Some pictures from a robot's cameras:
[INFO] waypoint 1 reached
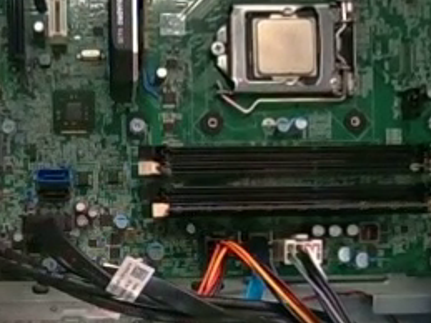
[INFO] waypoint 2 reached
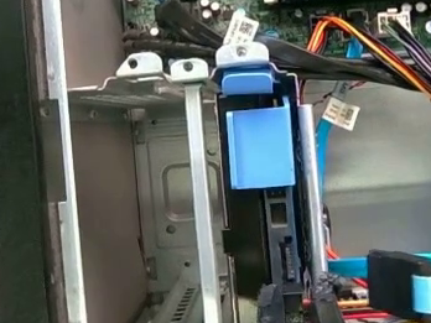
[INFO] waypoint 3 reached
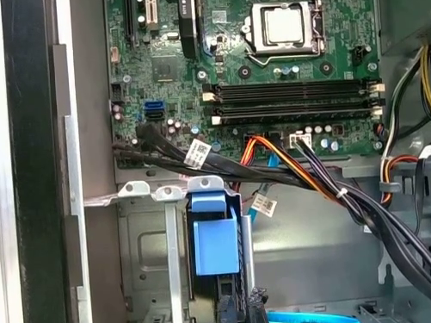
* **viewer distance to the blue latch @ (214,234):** 16.4 cm.
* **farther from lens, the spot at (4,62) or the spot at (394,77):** The spot at (394,77).
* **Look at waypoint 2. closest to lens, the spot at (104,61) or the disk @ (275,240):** The disk @ (275,240).
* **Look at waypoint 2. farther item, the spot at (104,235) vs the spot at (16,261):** The spot at (104,235).
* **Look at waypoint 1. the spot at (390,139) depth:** 36.5 cm.
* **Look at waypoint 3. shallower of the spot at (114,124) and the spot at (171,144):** The spot at (171,144).
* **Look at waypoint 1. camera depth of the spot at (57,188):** 32.9 cm.
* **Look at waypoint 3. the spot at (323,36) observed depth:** 31.1 cm.
